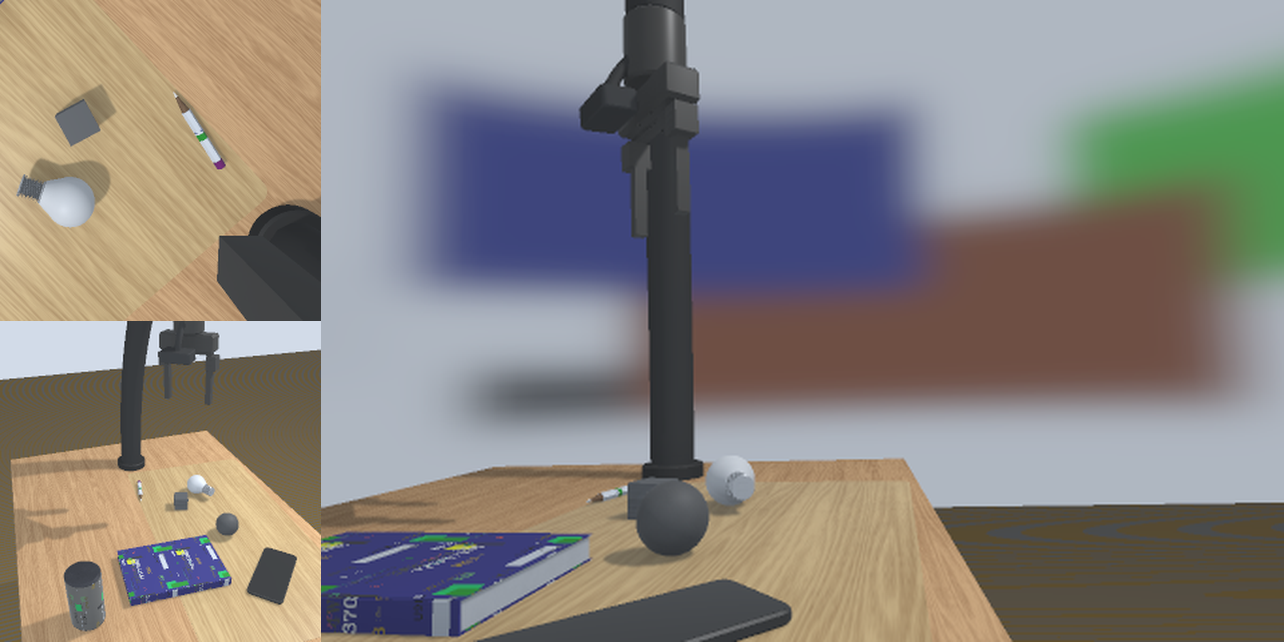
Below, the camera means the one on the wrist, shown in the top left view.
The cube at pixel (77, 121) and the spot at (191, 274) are 9.2 inches apart.
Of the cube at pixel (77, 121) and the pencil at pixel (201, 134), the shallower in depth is the cube.
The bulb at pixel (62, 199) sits 14.1 inches from the camera.
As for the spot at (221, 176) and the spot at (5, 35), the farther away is the spot at (221, 176).
